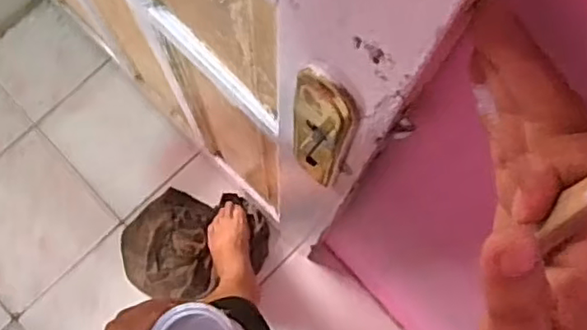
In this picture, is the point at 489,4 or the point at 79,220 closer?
the point at 489,4

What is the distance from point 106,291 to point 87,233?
5.43 inches

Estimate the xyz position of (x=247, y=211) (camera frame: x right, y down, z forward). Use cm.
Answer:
(-10.1, 10.2, 138.9)

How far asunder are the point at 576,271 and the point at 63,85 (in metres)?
1.40

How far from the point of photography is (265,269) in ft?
4.49

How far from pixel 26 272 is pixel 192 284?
0.38 metres

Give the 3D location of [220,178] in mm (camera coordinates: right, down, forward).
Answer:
(-163, 29, 1419)

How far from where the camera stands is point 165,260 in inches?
53.00

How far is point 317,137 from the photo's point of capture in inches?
17.80

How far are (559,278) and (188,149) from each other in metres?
1.25

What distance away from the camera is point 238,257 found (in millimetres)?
1294

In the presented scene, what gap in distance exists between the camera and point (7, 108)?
1.45 m

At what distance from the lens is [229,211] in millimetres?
1392

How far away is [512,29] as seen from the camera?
242 mm

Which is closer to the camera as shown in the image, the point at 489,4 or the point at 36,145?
the point at 489,4

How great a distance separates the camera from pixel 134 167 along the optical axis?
144.5cm

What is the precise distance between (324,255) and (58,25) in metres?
0.80

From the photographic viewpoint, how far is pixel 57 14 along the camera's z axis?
146.0cm

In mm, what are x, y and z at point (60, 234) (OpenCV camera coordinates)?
(-517, 155, 1401)

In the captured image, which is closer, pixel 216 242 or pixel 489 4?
pixel 489 4

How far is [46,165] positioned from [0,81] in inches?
9.10
